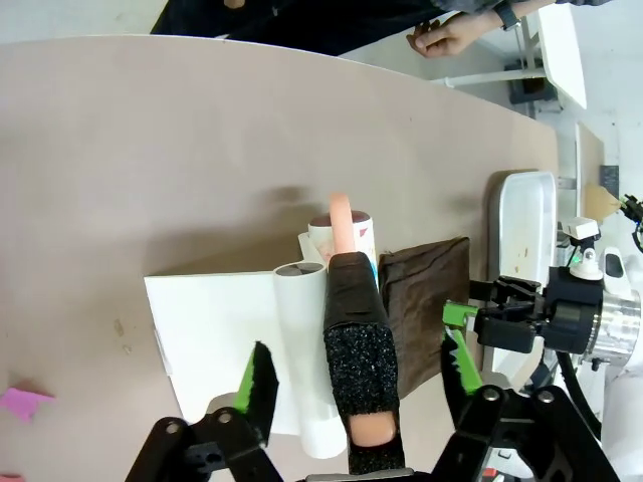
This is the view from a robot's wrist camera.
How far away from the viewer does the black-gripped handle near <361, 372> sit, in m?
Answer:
About 0.103 m.
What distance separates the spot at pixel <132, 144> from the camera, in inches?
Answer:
About 6.9 in.
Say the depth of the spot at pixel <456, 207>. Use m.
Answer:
About 0.404 m.
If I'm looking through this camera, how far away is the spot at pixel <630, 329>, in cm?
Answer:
About 25.8 cm.
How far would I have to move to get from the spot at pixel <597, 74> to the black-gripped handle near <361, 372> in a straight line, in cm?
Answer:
About 398.9 cm.
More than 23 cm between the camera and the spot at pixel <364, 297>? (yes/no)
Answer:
No.
